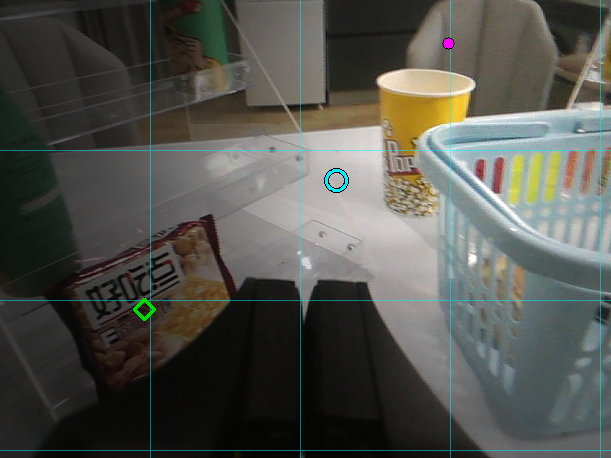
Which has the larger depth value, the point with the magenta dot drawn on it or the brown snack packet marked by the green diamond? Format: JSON {"estimate": "point with the magenta dot drawn on it"}
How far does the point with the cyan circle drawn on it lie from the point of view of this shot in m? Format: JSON {"estimate_m": 0.764}
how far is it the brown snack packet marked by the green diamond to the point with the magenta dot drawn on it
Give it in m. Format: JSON {"estimate_m": 1.608}
